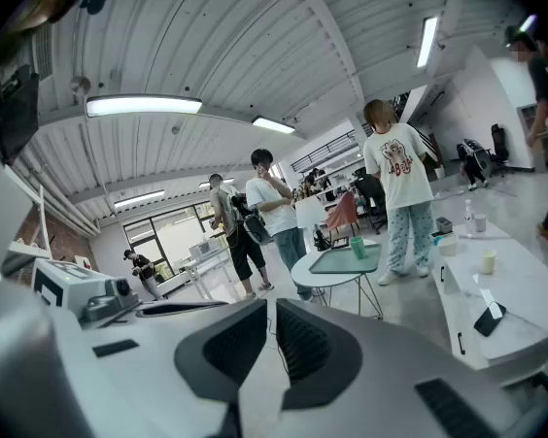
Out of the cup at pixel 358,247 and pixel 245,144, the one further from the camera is pixel 245,144.
